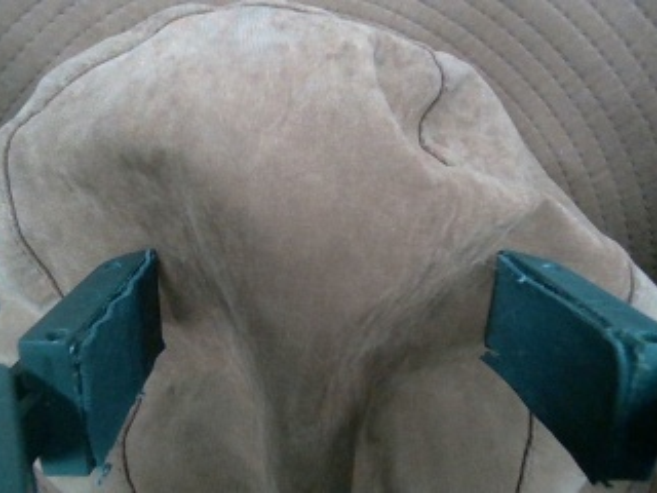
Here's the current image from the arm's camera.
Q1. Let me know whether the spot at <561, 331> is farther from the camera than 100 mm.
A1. no

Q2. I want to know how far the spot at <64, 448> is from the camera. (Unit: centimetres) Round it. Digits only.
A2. 6

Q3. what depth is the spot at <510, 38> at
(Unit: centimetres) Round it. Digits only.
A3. 19

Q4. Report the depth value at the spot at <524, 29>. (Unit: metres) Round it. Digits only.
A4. 0.19

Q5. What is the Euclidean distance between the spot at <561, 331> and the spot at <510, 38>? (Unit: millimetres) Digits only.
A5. 153

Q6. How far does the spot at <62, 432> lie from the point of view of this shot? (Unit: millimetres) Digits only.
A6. 62

